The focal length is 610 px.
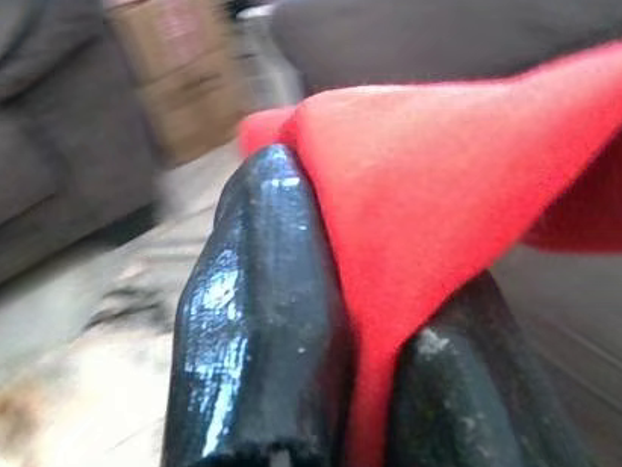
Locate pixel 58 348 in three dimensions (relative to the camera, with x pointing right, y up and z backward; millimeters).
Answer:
(-463, -211, -1094)

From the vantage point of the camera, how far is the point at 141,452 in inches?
36.48

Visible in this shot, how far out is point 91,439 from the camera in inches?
37.67

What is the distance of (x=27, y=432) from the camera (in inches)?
38.69

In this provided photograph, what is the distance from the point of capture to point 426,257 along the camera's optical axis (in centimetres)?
6.0

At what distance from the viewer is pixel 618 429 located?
50.5 centimetres

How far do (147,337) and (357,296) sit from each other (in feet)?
3.524

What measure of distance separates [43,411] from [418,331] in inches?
42.92

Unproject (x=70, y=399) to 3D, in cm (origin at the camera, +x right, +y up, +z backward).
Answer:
(-40.6, -28.1, -101.4)

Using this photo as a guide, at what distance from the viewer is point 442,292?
0.060 m

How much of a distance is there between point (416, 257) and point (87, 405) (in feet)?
3.451

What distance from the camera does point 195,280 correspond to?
6.2cm

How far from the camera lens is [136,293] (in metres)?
1.157

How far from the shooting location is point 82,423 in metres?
0.976

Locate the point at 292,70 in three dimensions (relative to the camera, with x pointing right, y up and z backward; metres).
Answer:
(-0.021, 0.188, -0.693)
